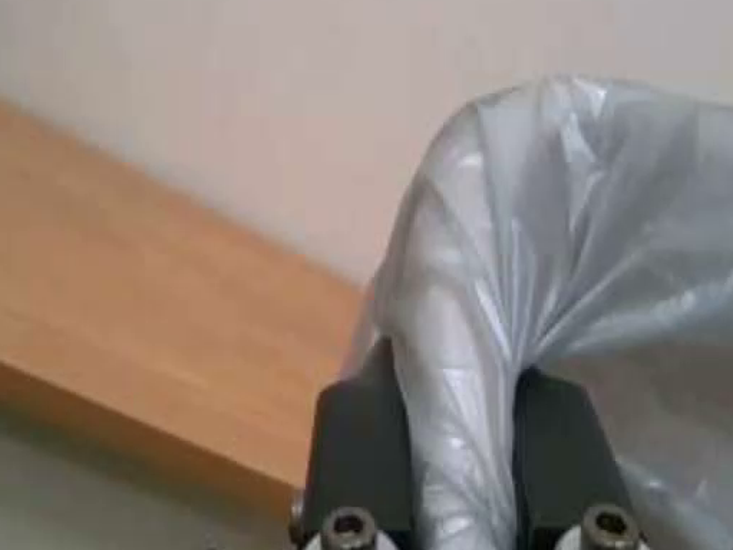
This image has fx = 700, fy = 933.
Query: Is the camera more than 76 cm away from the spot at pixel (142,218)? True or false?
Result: false
